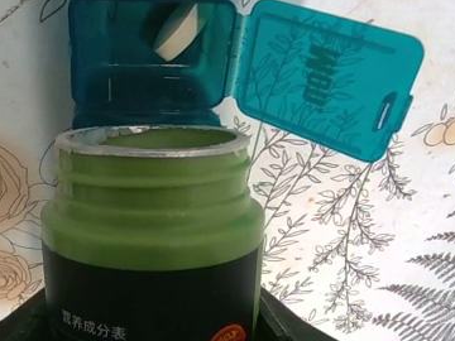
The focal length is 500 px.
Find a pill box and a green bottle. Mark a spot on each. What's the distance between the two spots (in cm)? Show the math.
Pill box: pixel (317, 75), depth ≈ 10.9 cm
Green bottle: pixel (152, 222), depth ≈ 9.0 cm
Difference across the image ≈ 4.9 cm
Depth difference = 10.9 - 9.0 = 1.9 cm
Total distance = √(difference across the image² + depth difference²) = √(4.9² + 1.9²) = 5.3 cm
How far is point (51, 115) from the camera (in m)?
0.15
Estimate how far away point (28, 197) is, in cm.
16.5
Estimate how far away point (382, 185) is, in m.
0.18
